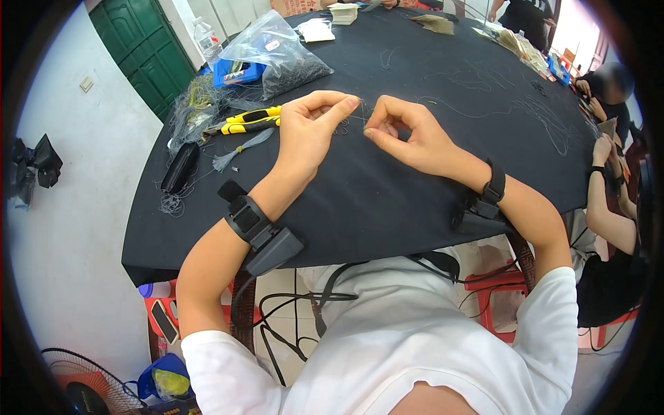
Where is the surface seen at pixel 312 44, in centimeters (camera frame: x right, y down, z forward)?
(-5.9, -49.7, 49.6)

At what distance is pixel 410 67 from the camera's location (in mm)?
384

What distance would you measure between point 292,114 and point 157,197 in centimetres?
34.2

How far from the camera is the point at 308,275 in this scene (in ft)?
1.661

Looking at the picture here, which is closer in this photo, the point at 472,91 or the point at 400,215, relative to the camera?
the point at 400,215

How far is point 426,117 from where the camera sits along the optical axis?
0.177m

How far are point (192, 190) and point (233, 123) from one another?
0.475ft

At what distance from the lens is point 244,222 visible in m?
0.198

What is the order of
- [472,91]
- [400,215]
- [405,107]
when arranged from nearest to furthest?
[405,107]
[400,215]
[472,91]

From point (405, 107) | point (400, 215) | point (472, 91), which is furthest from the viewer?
point (472, 91)

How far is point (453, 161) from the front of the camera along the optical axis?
19.3cm

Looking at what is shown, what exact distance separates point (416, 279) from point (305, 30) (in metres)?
0.809

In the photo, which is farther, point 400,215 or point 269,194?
point 400,215

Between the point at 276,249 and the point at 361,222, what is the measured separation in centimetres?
10.4

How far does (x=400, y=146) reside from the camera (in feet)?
0.655

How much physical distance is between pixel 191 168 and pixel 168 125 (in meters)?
0.246

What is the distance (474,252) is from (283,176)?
109.3 centimetres

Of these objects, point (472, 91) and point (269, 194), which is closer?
point (269, 194)

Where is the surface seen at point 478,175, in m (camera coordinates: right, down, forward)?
(0.165, -0.038, 0.193)

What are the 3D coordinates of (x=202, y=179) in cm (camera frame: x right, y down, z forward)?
(-22.5, -5.0, 31.7)

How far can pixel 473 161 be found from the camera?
0.630 ft

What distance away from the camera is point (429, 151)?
0.625 ft

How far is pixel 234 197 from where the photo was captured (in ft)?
0.658
